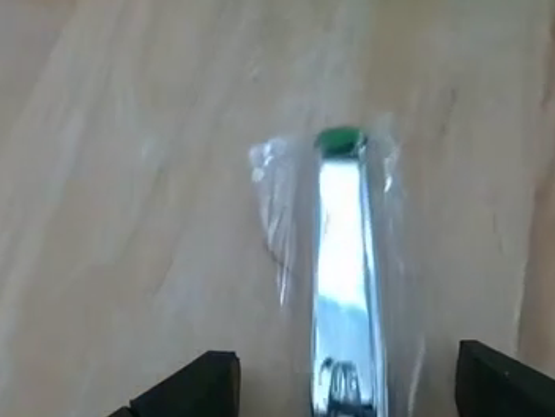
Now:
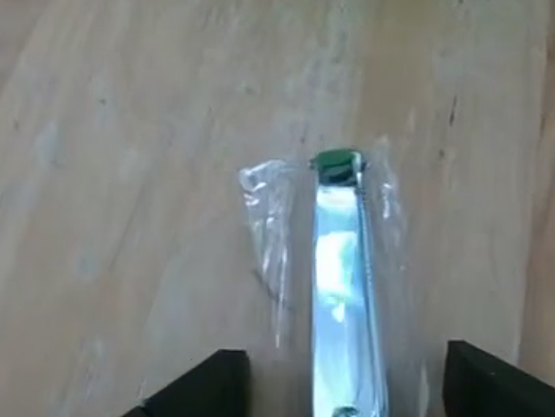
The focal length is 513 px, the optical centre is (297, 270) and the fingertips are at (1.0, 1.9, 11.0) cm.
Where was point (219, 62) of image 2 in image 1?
[231, 52]
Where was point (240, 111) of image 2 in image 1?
[250, 96]
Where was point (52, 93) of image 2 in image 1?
[78, 90]
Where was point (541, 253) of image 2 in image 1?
[544, 221]
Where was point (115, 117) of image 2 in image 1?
[134, 109]
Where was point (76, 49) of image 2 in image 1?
[99, 48]
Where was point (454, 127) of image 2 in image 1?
[457, 102]
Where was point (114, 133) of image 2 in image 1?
[132, 124]
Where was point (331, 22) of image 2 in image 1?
[339, 8]
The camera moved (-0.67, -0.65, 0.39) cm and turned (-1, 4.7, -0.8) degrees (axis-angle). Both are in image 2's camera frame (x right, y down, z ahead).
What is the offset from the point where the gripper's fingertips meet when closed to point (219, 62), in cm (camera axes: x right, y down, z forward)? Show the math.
In image 1: (231, 52)
Lens distortion: small
With the camera's turn undone = (231, 52) rotated by (1, -4.7, 0.8) degrees = (190, 37)
Parallax in x = 190 - 219 = -29 px
Pixels from centre = 190 - 297 = -107 px
Depth = (focal length · move right - pixels from centre · move ahead) / parallax = (513 · (-0.67) - (-107) · 0.39) / (-29) = (-343.71 - (-41.73)) / (-29) = -301.98 / (-29) = 10.4 cm
Right of the camera = (x - centre x) · depth / focal length = (219 - 297) · 10.4 / 513 = -1.6 cm
Down from the camera = (y - centre y) · depth / focal length = (62 - 270) · 10.4 / 513 = -4.2 cm
From the fingertips = (right, down, depth) - fingertips = (-1.6, -4.2, 10.4) - (1.0, 1.9, 11.0) = (-2.6, -6.1, -0.6) cm
Would closing now pinch that exact spot? no
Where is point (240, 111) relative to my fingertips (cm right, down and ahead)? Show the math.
In image 1: (250, 96)
Lens distortion: small
With the camera's turn undone = (250, 96) rotated by (1, -4.7, 0.8) degrees = (209, 83)
Parallax in x = 209 - 240 = -31 px
Pixels from centre = 209 - 297 = -88 px
Depth = (focal length · move right - pixels from centre · move ahead) / parallax = (513 · (-0.67) - (-88) · 0.39) / (-31) = (-343.71 - (-34.32)) / (-31) = -309.39 / (-31) = 10.0 cm
Right of the camera = (x - centre x) · depth / focal length = (240 - 297) · 10.0 / 513 = -1.1 cm
Down from the camera = (y - centre y) · depth / focal length = (111 - 270) · 10.0 / 513 = -3.1 cm
From the fingertips = (right, down, depth) - fingertips = (-1.1, -3.1, 10.0) - (1.0, 1.9, 11.0) = (-2.1, -5.0, -1.0) cm
Would closing now pinch that exact spot? no
